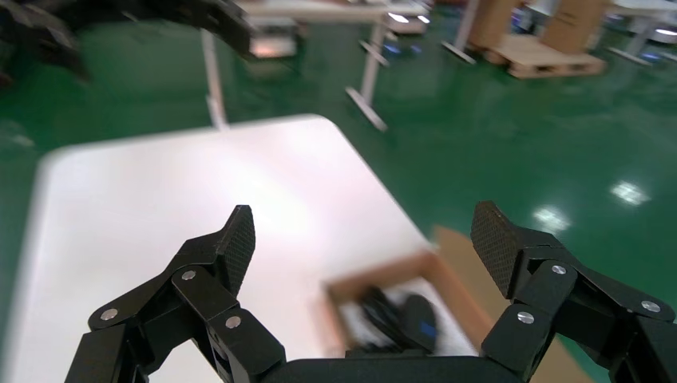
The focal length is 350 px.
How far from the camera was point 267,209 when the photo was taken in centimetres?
62.0

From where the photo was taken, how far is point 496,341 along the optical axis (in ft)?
0.243

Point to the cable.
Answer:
[377, 312]

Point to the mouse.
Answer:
[416, 319]

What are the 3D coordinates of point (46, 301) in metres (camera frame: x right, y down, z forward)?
(-0.358, 0.129, 0.420)

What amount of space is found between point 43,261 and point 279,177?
0.381 metres

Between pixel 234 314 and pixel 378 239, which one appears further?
pixel 378 239

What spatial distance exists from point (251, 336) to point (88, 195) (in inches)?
24.17

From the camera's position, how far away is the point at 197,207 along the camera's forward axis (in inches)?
23.05

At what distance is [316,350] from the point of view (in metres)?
0.447

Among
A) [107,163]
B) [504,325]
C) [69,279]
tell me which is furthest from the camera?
[107,163]

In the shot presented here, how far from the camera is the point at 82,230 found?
50.4 centimetres

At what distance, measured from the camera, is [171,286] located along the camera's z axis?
100mm

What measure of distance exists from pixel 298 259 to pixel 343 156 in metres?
0.320

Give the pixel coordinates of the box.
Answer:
[457, 271]

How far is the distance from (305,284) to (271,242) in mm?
95

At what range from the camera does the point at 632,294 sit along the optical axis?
0.092 m

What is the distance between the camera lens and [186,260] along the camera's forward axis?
10.8cm

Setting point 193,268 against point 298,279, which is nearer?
point 193,268

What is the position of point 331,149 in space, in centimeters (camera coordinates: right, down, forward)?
(-2.1, -10.7, 81.1)
